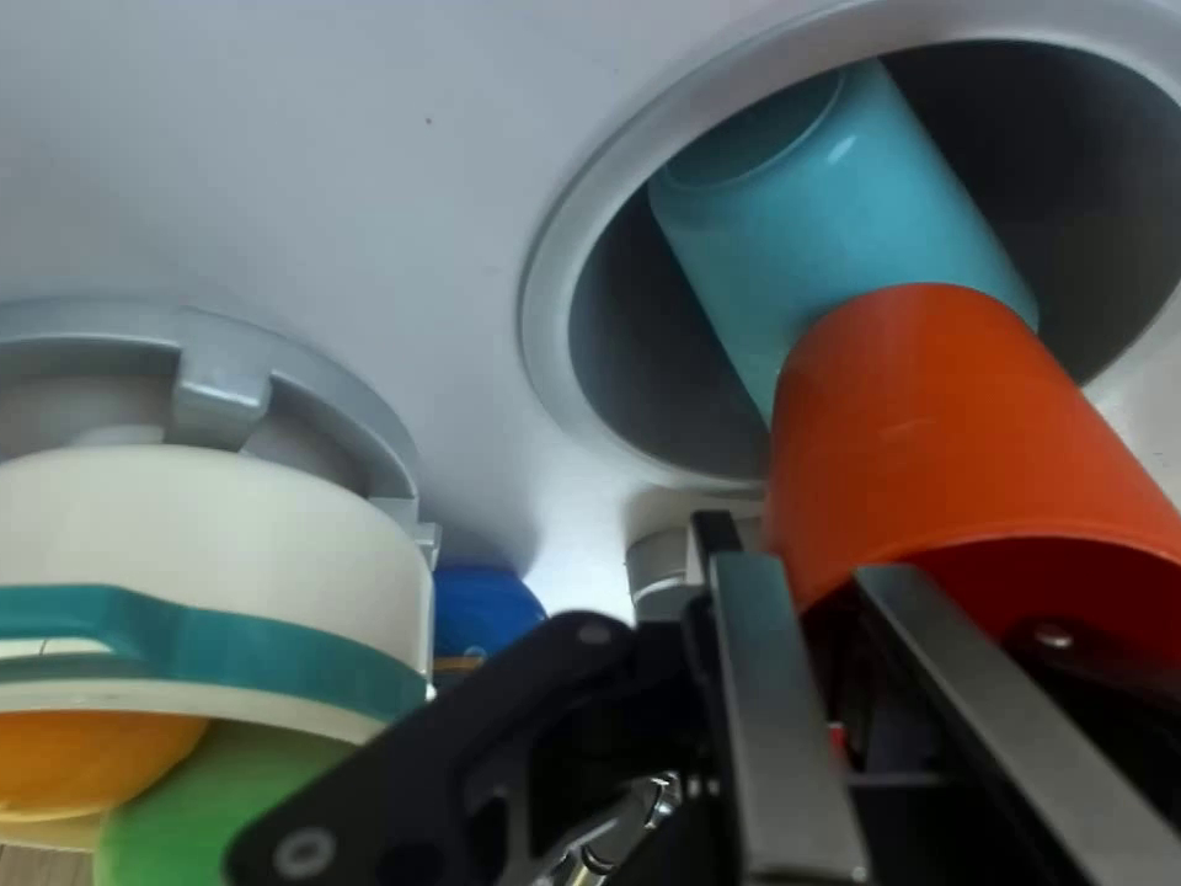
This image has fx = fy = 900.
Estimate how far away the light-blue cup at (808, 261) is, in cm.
19.3
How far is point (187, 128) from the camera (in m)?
0.16
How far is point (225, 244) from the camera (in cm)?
18.2
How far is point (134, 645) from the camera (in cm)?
15.0
